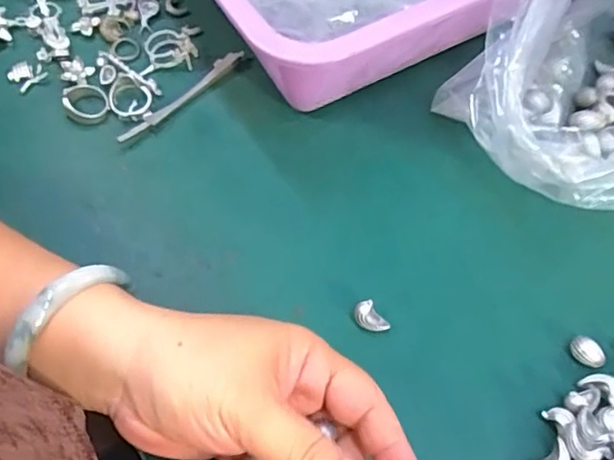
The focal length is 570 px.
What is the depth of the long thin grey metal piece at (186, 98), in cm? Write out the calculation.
Edges: (123, 144), (243, 51)
Physical size ≈ 9.7 cm
Size in pixels = √((243 − 123)² + (144 − 51)²) = 152 px
Depth = focal length × physical size ÷ size in pixels = 570 × 9.7 ÷ 152 = 36.4 cm
